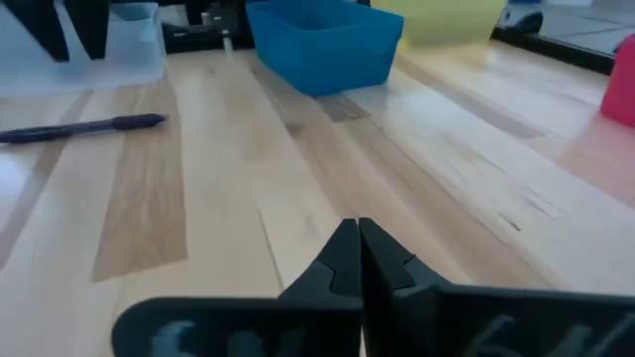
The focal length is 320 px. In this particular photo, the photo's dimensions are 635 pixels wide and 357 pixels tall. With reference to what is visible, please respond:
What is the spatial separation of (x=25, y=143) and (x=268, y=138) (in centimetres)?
20.4

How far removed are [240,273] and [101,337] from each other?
0.207ft

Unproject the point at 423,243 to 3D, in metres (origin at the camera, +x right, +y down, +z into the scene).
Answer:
(0.056, 0.036, 0.180)

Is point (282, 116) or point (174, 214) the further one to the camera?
point (282, 116)

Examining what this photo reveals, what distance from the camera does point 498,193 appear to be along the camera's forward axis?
8.41 inches

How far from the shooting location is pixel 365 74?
35.4 centimetres

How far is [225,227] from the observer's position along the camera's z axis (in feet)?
0.623

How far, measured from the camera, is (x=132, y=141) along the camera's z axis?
269 millimetres

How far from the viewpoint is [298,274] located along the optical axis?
164 millimetres

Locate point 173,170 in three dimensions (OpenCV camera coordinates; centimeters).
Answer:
(-11.0, -0.7, 23.6)

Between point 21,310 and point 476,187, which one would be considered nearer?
point 21,310

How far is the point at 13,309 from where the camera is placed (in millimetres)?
148

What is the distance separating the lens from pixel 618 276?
0.530 ft

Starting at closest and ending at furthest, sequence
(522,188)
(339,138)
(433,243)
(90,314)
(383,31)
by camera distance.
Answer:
1. (90,314)
2. (433,243)
3. (522,188)
4. (339,138)
5. (383,31)

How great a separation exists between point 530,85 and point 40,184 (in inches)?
18.56

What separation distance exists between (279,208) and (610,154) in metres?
0.263

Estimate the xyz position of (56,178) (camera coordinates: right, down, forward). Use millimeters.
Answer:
(-191, 0, 228)

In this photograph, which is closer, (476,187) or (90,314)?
(90,314)

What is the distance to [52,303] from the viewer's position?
15.0cm

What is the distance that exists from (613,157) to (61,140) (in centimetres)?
45.0

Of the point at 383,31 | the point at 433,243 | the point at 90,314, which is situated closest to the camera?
the point at 90,314

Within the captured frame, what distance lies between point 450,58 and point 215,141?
1.149 ft

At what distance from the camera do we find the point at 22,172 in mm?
234
